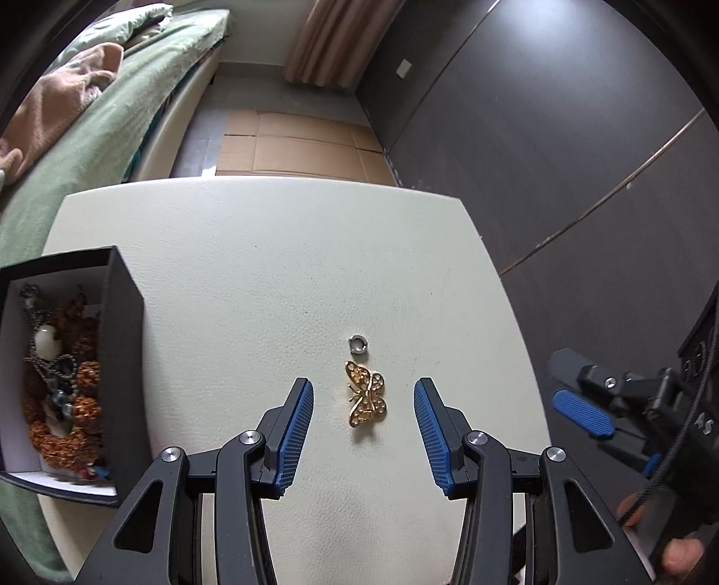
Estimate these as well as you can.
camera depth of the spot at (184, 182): 17 centimeters
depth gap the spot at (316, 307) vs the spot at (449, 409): 9 centimeters
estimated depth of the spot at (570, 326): 46 centimeters
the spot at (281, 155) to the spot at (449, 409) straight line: 99 centimeters
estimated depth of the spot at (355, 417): 16 centimeters
